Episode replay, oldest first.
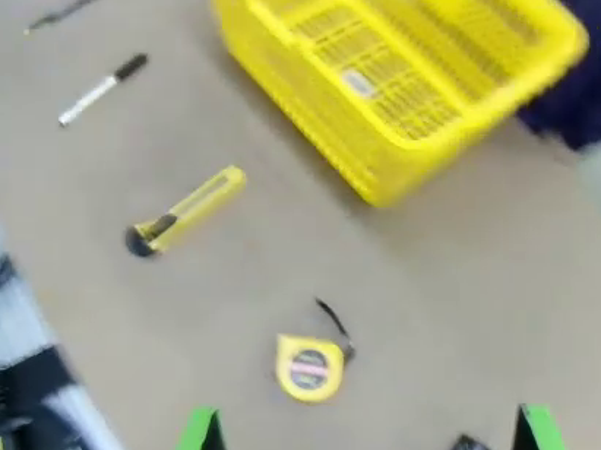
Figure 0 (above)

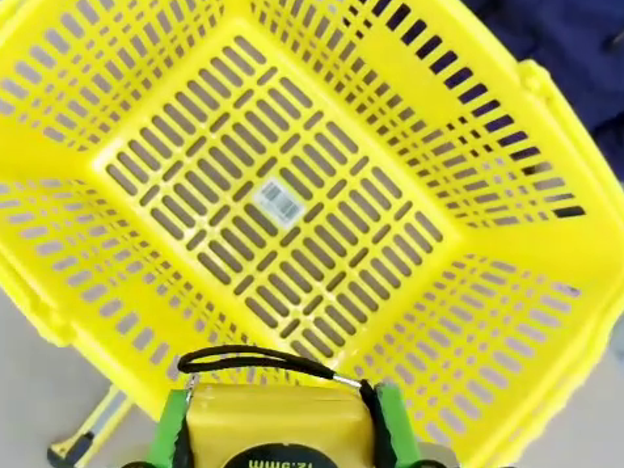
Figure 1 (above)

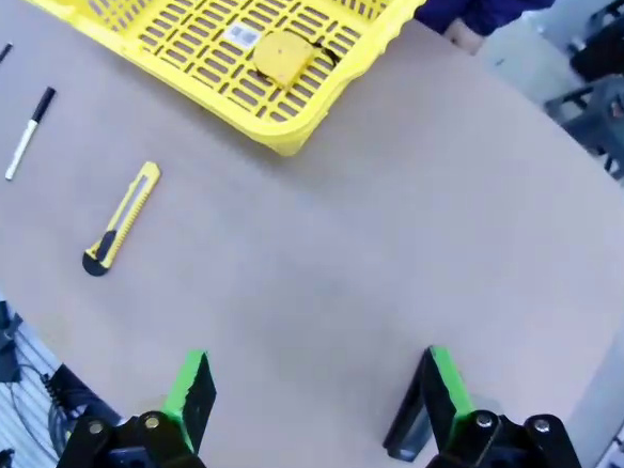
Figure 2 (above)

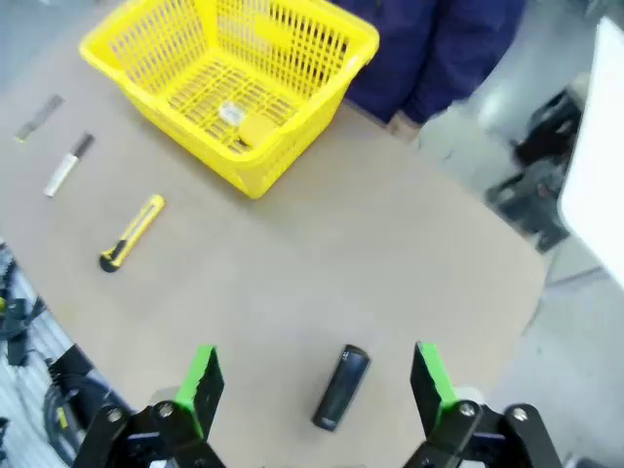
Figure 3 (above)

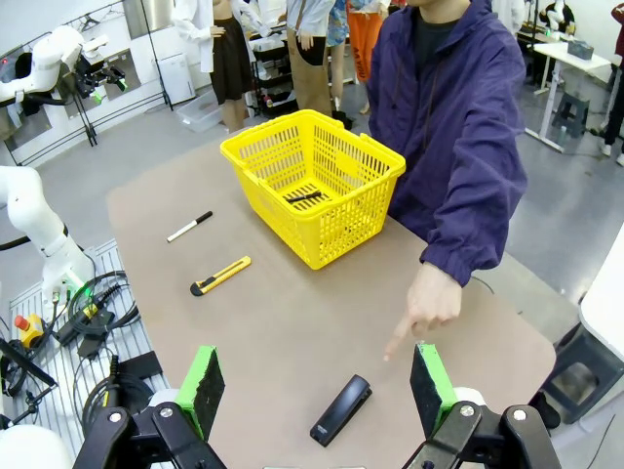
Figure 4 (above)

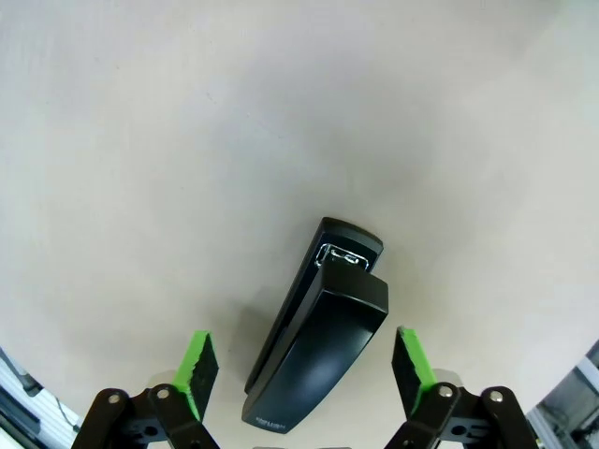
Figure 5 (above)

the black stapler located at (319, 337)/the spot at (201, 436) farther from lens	black stapler located at (319, 337)
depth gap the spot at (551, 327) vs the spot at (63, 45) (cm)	4.0
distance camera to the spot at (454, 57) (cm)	13.6
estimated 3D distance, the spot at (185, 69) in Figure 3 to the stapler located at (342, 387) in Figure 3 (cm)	58.5
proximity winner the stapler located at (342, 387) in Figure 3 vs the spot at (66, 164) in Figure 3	stapler located at (342, 387) in Figure 3
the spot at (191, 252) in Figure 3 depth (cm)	50.0
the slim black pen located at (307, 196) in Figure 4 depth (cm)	89.0
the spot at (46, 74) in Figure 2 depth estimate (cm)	42.0
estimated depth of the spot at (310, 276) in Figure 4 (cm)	71.8
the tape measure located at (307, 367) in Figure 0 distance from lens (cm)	49.1
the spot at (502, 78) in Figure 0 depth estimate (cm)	55.2
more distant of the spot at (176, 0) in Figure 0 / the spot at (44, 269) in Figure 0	spot at (176, 0) in Figure 0
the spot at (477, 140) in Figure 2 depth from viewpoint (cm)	40.7
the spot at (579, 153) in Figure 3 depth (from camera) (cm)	63.6
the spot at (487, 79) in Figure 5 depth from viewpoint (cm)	13.7
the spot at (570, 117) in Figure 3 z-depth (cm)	133.0
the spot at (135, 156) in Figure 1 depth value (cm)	36.9
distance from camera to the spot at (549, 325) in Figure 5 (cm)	17.8
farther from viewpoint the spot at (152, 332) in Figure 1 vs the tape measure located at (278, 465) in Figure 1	spot at (152, 332) in Figure 1
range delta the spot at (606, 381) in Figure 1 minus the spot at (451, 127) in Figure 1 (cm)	13.7
